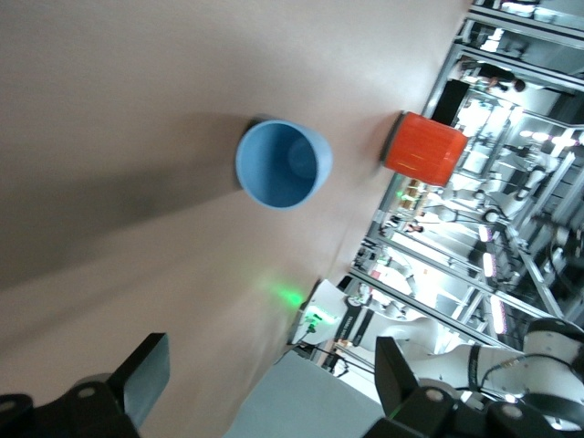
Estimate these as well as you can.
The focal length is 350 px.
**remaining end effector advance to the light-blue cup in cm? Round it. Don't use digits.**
Twenty-four centimetres.

